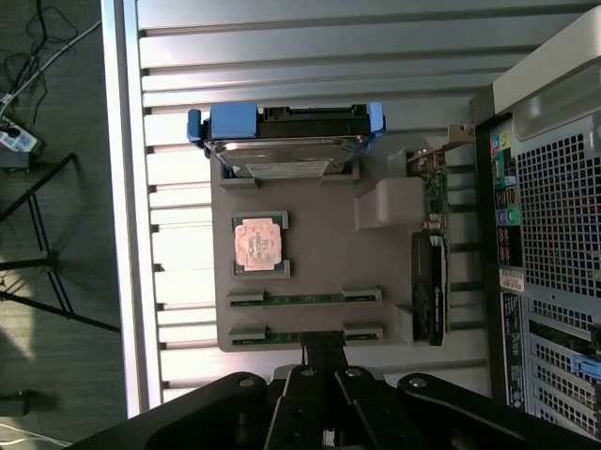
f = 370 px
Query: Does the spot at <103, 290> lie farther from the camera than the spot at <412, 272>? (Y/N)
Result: Y
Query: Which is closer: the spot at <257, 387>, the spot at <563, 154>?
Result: The spot at <257, 387>
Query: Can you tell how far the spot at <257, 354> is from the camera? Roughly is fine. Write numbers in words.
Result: Thirty-seven centimetres
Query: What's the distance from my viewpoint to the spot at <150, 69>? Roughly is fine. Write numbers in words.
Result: Thirty-seven centimetres
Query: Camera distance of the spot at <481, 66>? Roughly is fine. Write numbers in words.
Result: Thirty-seven centimetres
